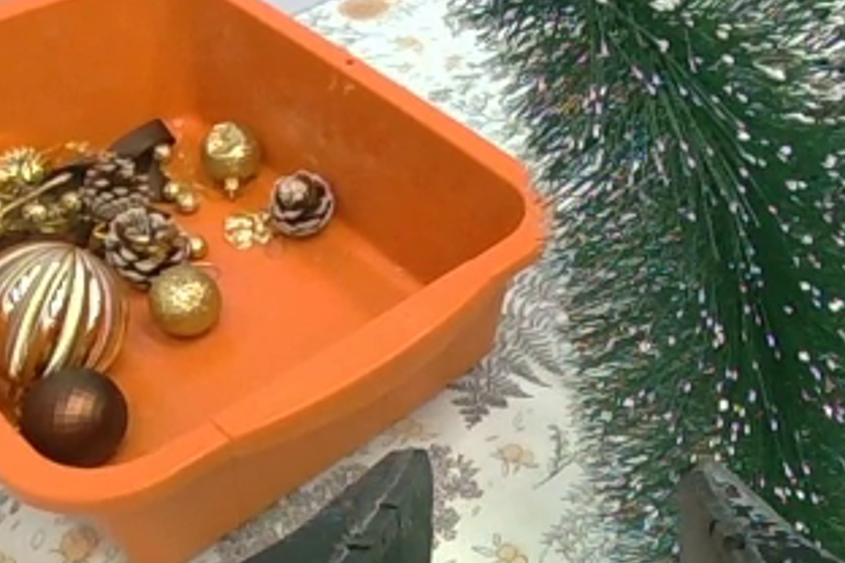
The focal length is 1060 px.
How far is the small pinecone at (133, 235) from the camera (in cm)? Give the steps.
Real span ≈ 4.1 cm
Opposite edges: (115, 217), (167, 268)
Apparent span = √((167 - 115)² + (268 - 217)²) = 73 px
Depth = focal length · real span / apparent span = 1060 · 4.1 / 73 = 59.5 cm
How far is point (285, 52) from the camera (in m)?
0.63
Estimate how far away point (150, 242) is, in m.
0.59
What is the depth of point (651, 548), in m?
0.27
